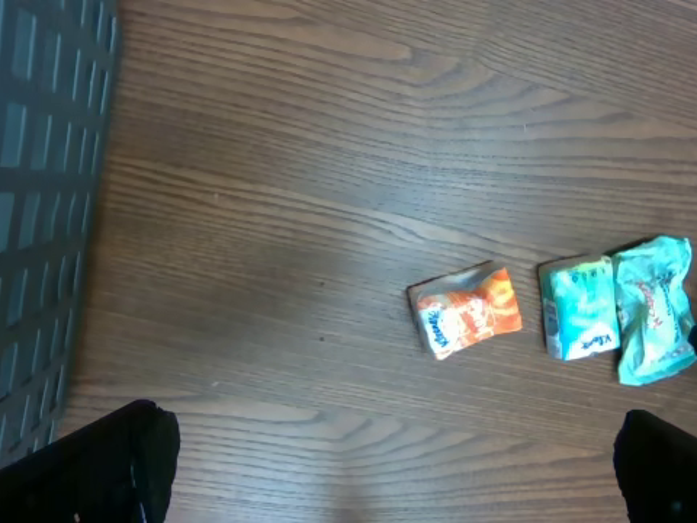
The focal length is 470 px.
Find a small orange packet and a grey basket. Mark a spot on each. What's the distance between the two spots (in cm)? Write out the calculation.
Small orange packet: at (465, 302), depth ≈ 34.1 cm
Grey basket: at (19, 53), depth ≈ 18.5 cm
Offset in the image plane ≈ 23.0 cm
Depth offset = 34.1 - 18.5 = 15.6 cm
Distance = √(offset in the image plane² + depth offset²) = √(23.0² + 15.6²) = 27.8 cm
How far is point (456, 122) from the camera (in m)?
0.357
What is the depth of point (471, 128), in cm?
35.9
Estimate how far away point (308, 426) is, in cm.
36.9
